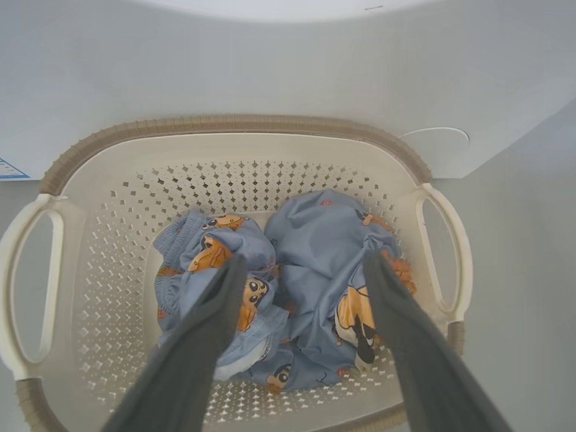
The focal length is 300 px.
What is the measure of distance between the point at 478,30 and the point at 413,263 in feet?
0.561

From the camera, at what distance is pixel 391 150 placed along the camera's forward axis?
237 mm

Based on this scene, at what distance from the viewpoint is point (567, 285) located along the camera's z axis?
35.0cm

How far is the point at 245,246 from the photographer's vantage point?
9.68 inches

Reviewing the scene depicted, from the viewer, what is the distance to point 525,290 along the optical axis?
0.343m

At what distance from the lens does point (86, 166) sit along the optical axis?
0.213 meters

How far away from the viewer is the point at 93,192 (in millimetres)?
227

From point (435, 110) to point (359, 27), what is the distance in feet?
0.369

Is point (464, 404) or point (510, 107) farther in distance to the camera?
point (510, 107)

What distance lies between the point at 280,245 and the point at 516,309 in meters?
0.298

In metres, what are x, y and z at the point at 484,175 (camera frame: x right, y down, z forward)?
(0.277, -0.057, 0.395)

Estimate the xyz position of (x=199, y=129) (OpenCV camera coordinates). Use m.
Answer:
(-0.066, -0.065, 0.226)

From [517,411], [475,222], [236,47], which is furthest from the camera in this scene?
[475,222]

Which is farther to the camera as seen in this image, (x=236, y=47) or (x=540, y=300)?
(x=540, y=300)

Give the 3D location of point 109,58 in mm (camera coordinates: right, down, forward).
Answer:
(-101, -89, 171)

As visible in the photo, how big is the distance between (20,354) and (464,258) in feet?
0.895

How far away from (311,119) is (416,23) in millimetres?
98

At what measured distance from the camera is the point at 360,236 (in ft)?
0.813

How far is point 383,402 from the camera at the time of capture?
0.197 m

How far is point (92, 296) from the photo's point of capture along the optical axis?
0.743ft

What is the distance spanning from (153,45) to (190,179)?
0.124m

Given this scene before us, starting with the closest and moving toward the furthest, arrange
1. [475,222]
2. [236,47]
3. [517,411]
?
[236,47]
[517,411]
[475,222]

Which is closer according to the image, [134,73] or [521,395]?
[134,73]
